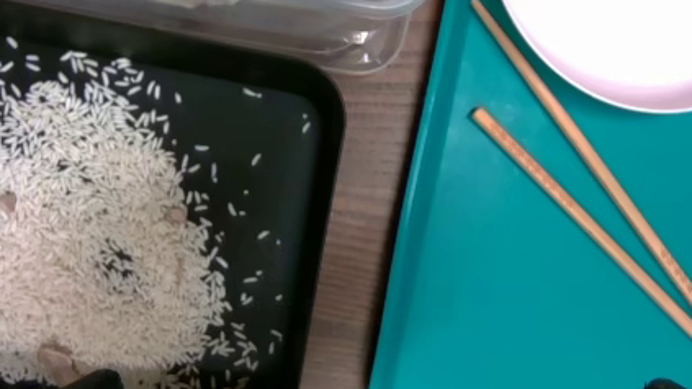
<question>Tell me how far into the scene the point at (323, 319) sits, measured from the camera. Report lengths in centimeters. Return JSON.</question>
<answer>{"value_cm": 28.1}</answer>
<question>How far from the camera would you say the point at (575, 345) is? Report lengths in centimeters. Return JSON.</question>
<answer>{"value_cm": 28.6}</answer>
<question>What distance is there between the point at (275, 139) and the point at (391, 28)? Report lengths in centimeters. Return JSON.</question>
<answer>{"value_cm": 8.0}</answer>
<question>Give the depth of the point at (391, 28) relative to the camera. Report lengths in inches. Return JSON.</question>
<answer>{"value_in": 10.5}</answer>
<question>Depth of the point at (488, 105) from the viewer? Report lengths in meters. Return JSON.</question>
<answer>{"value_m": 0.276}</answer>
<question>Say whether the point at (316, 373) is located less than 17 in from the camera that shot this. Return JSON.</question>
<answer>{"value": true}</answer>
